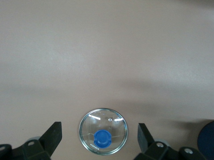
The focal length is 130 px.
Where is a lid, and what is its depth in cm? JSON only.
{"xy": [103, 131], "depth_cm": 41.0}
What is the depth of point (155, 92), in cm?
45.3
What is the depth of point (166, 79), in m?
0.450
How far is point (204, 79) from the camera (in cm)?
45.0
